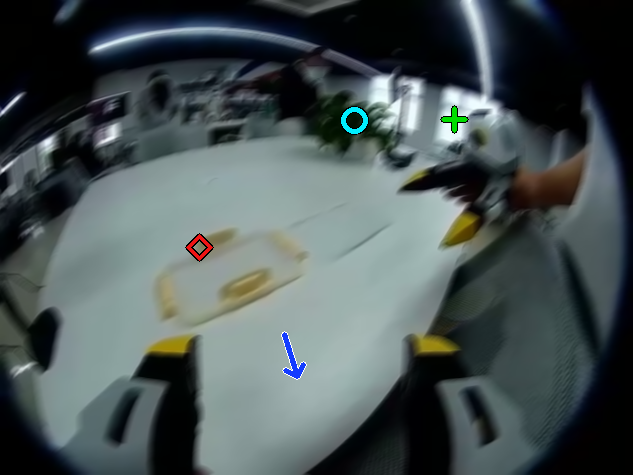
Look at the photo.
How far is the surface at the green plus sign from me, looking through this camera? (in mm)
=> 3530 millimeters.
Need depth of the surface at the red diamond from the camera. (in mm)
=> 251 millimeters.
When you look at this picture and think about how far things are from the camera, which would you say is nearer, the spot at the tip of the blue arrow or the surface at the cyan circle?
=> The spot at the tip of the blue arrow.
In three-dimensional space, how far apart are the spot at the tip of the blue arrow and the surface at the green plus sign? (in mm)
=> 5685 millimeters.
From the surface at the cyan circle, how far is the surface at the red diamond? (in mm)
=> 734 millimeters.
